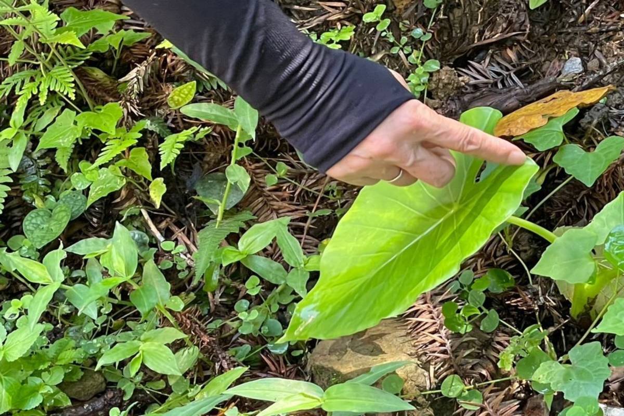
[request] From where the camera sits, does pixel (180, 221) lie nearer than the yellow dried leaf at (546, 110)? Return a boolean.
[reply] false
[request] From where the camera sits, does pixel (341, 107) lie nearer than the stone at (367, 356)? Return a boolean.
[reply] true
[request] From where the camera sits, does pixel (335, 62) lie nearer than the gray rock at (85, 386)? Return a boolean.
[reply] true
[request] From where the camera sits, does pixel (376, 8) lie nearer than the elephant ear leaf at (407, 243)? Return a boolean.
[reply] false
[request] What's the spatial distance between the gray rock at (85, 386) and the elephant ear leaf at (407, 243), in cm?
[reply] About 30.2 cm, straight-line.
